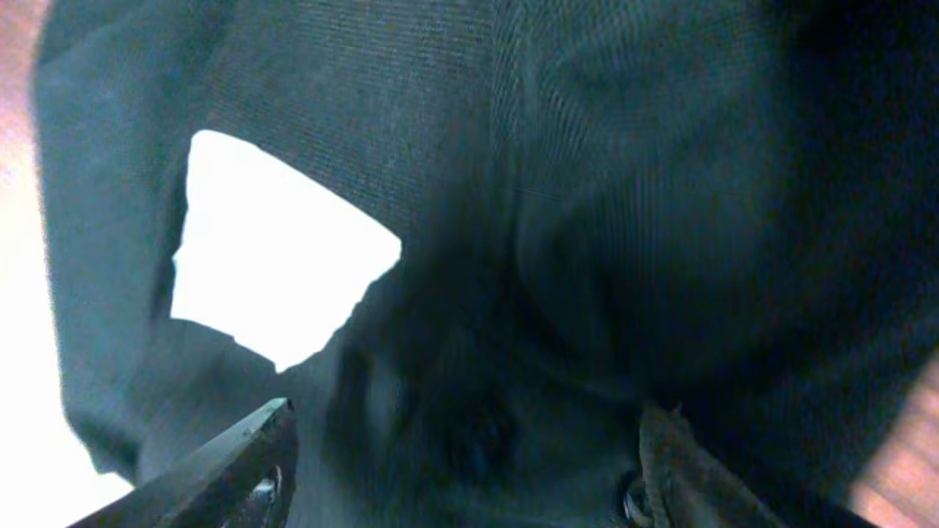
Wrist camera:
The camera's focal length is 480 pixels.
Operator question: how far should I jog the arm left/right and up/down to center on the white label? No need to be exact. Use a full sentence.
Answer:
The in-plane displacement between the gripper axis and the white label amounts to 5 cm to the left and 2 cm up.
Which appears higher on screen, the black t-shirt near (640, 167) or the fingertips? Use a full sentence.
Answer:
The black t-shirt near (640, 167) is higher in the 2D image.
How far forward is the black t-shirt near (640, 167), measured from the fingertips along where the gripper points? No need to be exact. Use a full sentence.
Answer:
In the gripper's forward direction, the gap from the tips to the black t-shirt measures 3 cm.
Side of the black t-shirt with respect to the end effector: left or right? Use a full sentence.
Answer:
In this image, the black t-shirt sits on the gripper's right.
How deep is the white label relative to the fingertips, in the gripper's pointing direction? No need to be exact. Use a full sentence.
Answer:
The approach-axis offset between the TCP and the white label is 4 cm.
